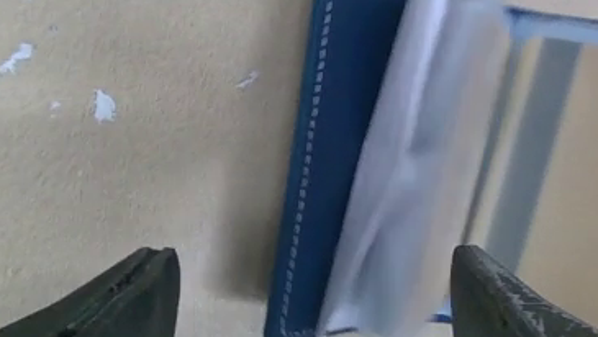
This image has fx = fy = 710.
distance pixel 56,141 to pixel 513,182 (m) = 0.124
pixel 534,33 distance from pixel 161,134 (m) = 0.109
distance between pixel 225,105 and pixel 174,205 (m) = 0.029
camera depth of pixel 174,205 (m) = 0.182
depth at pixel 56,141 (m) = 0.167
